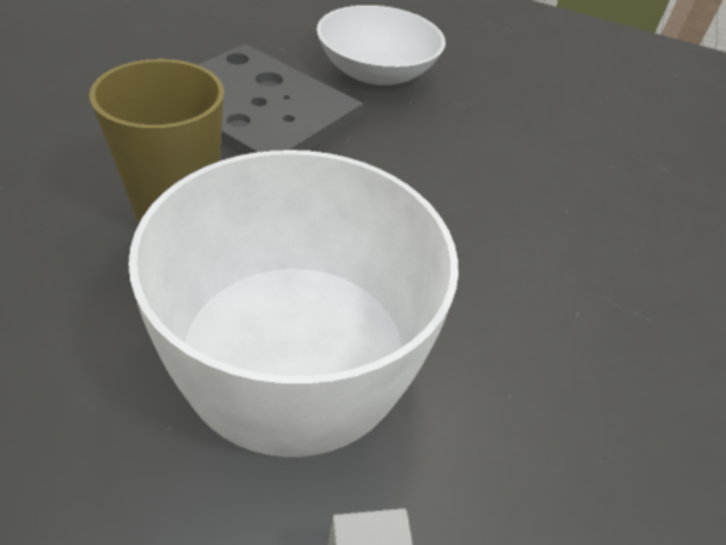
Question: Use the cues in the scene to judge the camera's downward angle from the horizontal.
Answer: about 46°

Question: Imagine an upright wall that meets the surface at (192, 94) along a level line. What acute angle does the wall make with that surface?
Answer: about 7°

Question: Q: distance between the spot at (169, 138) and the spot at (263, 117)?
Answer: about 17.6 cm

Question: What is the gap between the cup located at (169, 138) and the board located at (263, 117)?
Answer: about 5.6 cm

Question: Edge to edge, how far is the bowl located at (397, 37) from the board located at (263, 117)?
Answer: about 2.4 cm

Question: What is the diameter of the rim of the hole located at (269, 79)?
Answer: about 2.5 cm

